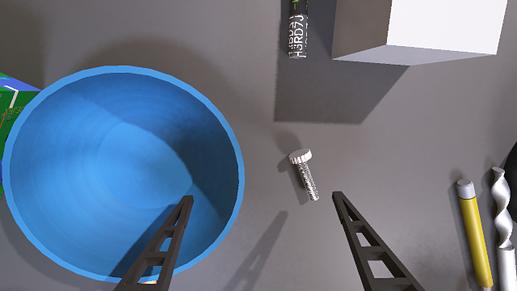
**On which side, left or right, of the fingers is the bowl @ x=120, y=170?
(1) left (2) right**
(1) left

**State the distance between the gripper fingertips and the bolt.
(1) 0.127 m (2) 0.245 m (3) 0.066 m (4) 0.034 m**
(4) 0.034 m

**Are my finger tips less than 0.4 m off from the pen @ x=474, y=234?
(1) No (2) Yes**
(2) Yes

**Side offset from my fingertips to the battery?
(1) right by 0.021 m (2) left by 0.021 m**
(1) right by 0.021 m

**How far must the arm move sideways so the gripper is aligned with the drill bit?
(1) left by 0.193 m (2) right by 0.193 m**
(2) right by 0.193 m

